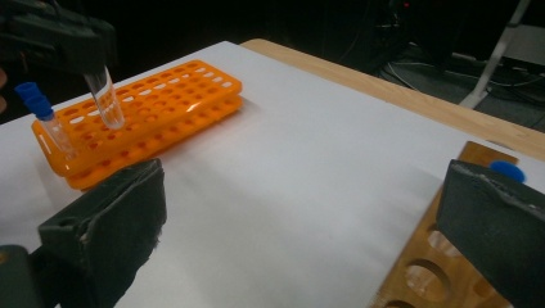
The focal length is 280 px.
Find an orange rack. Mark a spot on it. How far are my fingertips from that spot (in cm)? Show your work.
Where the fingertips would meet: pixel (294, 170), depth ≈ 11.2 cm
Orange rack: pixel (154, 108), depth ≈ 35.3 cm
Ahead = object depth - fingertip depth = 35.3 - 11.2 = 24.1 cm
Right of the fingertips ≈ -15.7 cm
Down from the fingertips ≈ -6.4 cm
Straight-line distance = √(ahead² + right² + down²) = √(24.1² + (-15.7)² + (-6.4)²) = 29.5 cm
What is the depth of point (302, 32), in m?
1.574
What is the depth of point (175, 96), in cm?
37.5
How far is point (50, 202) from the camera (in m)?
0.307
